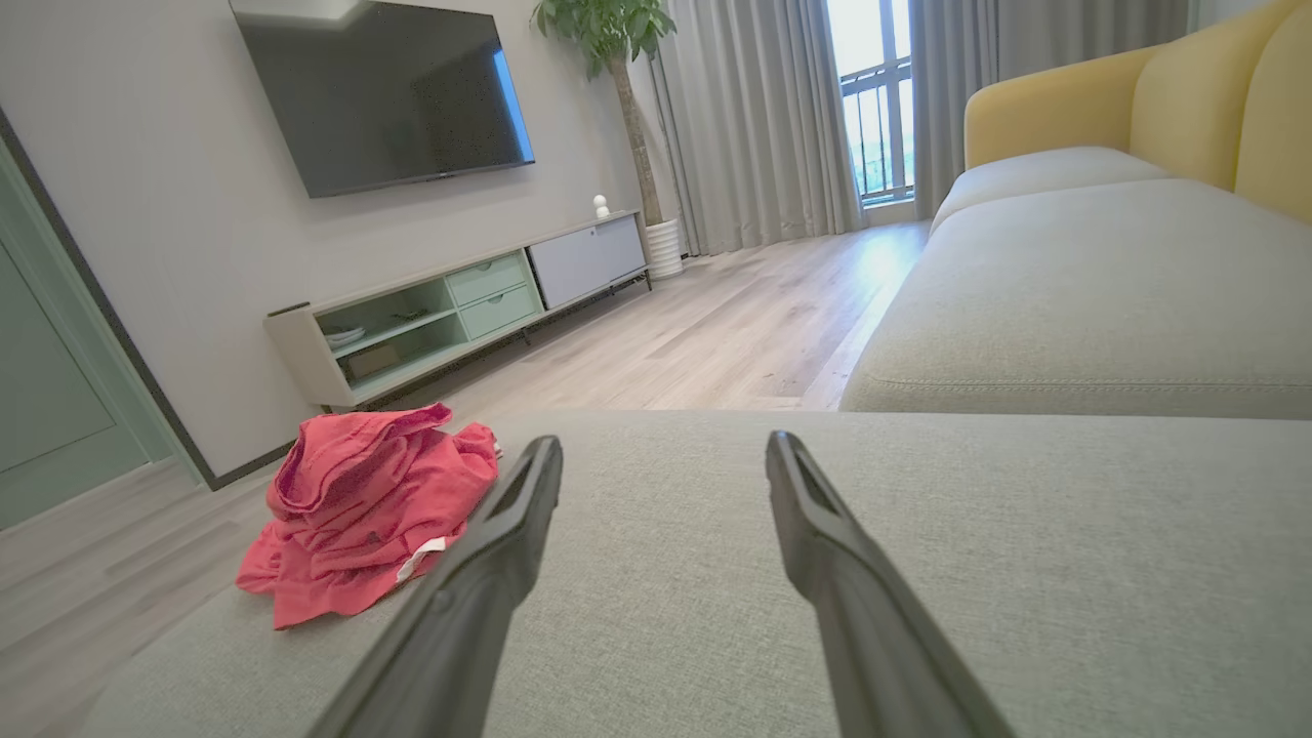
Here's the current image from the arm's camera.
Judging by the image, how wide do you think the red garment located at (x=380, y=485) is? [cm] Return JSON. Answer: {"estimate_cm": 10.6}
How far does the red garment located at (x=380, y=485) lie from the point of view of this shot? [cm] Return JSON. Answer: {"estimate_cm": 36.9}
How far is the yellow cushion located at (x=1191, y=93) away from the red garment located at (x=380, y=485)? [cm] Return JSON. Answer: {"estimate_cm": 198.7}
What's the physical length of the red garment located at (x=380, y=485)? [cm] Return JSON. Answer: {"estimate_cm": 16.6}
